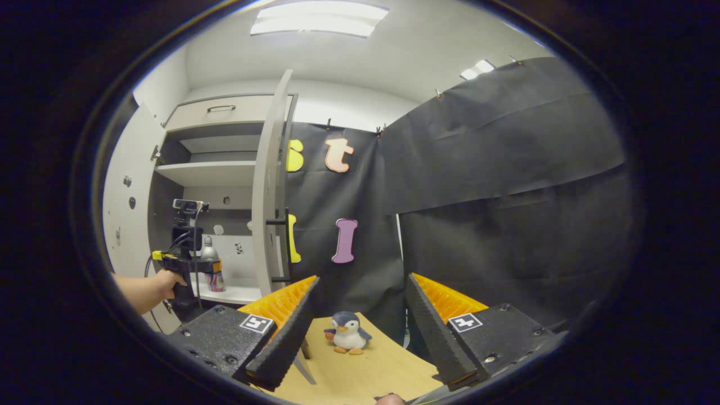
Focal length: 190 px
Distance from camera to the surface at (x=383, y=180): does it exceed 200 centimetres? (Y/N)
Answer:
N
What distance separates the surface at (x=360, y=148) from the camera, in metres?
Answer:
About 1.236 metres.
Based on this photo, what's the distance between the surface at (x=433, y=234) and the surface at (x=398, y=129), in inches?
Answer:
Looks like 31.3 inches.
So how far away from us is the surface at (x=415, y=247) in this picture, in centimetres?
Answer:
Estimated at 91.8 centimetres.
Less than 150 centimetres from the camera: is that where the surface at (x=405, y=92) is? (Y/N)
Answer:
N
